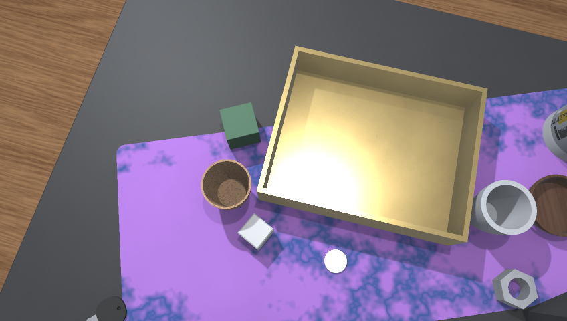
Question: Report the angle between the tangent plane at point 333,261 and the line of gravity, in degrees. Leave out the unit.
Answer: 90

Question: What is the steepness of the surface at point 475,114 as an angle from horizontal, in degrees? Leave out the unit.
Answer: 90

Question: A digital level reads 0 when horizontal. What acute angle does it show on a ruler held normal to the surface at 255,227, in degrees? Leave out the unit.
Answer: 90

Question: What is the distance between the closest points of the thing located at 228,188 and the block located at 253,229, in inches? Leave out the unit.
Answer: 0.5

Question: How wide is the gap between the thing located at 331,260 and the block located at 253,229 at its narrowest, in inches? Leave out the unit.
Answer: 2.2

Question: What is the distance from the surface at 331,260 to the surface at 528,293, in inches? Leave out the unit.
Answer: 7.4

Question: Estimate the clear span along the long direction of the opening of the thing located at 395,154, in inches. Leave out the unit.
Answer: 7.4

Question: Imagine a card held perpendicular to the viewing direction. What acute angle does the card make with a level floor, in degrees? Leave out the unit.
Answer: 15

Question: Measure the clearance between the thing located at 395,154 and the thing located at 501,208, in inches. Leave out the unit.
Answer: 0.2

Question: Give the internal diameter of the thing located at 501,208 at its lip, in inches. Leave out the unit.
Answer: 1.6

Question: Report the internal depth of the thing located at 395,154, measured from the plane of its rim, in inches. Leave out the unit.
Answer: 1.7

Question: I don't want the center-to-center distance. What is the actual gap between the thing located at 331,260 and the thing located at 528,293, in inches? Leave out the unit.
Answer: 5.7

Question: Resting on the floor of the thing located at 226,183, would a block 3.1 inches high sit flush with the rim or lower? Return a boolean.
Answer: False

